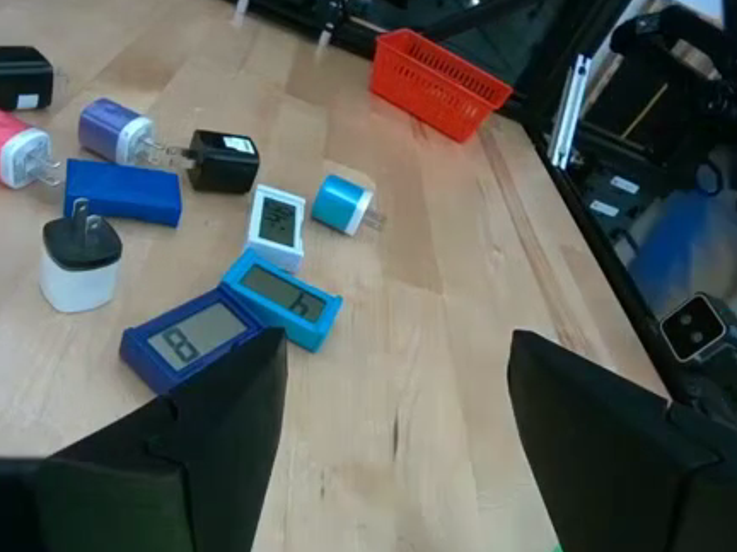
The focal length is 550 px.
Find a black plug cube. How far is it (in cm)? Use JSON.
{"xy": [7, 70], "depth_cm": 33.5}
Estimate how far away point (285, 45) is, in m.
0.657
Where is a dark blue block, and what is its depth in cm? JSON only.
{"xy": [128, 191], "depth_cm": 31.5}
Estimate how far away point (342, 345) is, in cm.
31.5
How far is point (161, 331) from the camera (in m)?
0.255
